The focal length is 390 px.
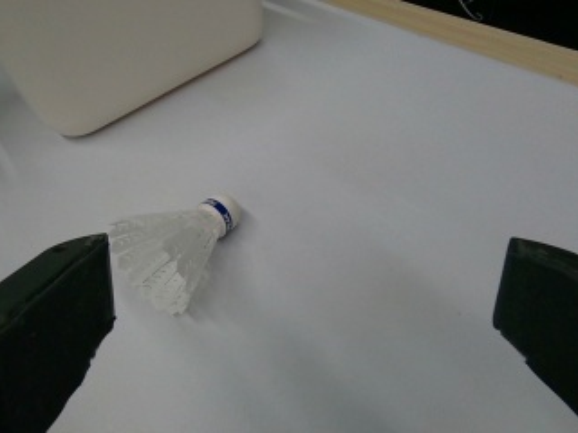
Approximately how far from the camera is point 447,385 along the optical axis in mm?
193

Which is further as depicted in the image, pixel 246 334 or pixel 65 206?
pixel 65 206

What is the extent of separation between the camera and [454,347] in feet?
0.669

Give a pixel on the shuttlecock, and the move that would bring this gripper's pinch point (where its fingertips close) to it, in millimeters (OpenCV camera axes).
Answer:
(176, 248), offset (-60, 10, 88)

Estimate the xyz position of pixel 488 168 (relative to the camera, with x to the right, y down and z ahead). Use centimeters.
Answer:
(13.9, -3.4, 28.4)

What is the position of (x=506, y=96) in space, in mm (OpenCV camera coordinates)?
(178, -99, 334)

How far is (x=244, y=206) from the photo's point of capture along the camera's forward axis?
27.9cm

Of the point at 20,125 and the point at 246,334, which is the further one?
the point at 20,125

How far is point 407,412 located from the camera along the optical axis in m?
0.186

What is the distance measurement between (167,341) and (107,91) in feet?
0.743

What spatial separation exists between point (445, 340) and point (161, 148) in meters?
0.255

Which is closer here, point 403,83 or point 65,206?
point 65,206

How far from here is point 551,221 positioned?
24.9 centimetres

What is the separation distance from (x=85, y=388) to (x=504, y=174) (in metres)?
0.295

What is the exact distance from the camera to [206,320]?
22.5 cm

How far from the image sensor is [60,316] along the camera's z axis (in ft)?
0.221

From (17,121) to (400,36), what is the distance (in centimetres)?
39.6

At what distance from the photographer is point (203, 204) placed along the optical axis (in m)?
0.248
